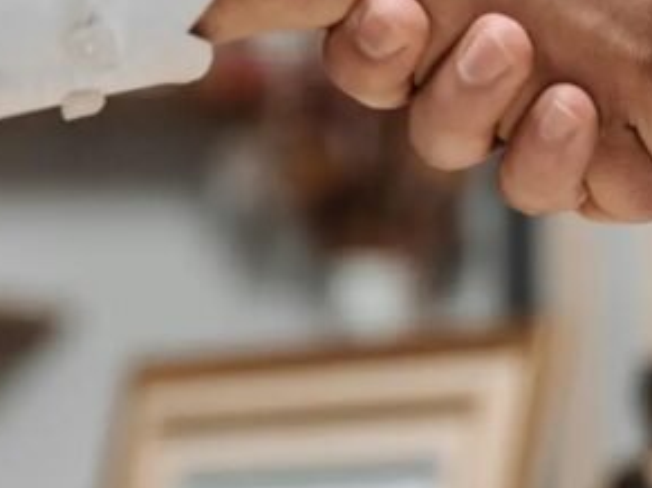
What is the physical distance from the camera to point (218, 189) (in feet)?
10.9

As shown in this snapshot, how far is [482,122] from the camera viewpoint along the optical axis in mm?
1689

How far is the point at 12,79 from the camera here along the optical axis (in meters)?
1.49

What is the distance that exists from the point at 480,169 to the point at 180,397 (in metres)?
0.82

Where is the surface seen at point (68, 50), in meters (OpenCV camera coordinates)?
(-0.14, -0.11, 1.50)

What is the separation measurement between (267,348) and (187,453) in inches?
31.7

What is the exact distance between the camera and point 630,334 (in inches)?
128

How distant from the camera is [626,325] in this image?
10.7 feet

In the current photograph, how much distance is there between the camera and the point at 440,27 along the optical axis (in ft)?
5.52

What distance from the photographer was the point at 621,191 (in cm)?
174

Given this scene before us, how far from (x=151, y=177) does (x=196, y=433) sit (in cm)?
88

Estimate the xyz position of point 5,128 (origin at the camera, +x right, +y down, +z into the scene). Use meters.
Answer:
(-0.39, -0.14, 3.38)

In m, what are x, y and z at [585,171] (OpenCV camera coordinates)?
(0.17, -0.05, 1.72)

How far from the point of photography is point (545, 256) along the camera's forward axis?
10.7 ft

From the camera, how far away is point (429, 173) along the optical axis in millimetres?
3186
